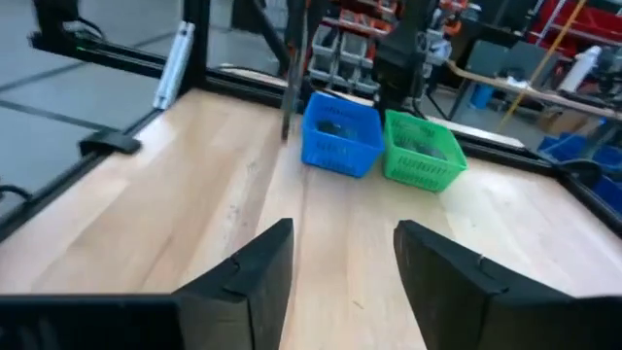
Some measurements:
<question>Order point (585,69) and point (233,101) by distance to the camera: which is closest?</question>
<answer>point (233,101)</answer>
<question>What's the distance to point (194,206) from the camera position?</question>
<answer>32.3 cm</answer>
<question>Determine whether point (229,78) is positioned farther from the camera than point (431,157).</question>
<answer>yes</answer>
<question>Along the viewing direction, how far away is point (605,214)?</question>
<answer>51.3 cm</answer>
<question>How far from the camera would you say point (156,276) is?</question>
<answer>25.0 cm</answer>
